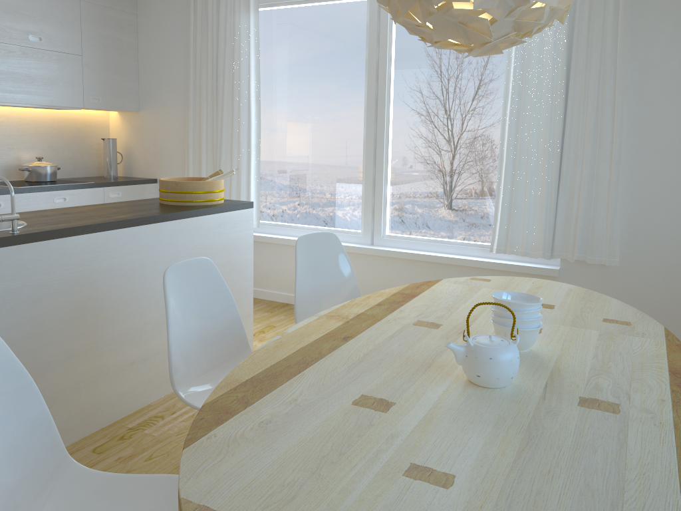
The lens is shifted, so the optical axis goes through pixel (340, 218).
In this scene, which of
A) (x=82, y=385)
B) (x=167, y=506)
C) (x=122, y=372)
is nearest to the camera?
(x=167, y=506)

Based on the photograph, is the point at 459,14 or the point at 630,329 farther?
the point at 630,329

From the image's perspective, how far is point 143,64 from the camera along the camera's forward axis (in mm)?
5270

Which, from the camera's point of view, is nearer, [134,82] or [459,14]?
[459,14]

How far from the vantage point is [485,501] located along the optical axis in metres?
1.02

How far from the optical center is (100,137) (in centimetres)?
546

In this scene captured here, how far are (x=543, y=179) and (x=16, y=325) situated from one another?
2.97 m

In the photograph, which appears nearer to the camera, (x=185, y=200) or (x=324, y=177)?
(x=185, y=200)

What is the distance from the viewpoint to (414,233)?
4.36 m

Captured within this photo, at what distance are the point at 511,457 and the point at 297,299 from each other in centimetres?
158

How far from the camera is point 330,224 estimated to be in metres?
4.68

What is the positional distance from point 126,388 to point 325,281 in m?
1.08

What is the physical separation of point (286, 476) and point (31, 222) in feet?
6.59

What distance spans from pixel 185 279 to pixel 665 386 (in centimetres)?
152

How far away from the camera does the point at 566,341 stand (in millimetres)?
1851

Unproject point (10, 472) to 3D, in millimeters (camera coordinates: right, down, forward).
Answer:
(-740, 570, 1320)

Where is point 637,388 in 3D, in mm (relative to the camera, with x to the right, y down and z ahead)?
(758, 435, 1503)

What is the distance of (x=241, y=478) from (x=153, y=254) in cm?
201

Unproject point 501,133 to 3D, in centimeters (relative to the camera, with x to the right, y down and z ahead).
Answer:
(106, -56, 388)

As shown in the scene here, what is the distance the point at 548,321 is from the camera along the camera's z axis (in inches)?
80.9

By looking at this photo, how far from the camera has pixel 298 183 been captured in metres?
4.77

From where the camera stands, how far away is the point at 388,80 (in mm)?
4307

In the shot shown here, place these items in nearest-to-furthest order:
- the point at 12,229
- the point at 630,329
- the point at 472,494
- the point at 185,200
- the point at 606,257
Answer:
1. the point at 472,494
2. the point at 630,329
3. the point at 12,229
4. the point at 185,200
5. the point at 606,257
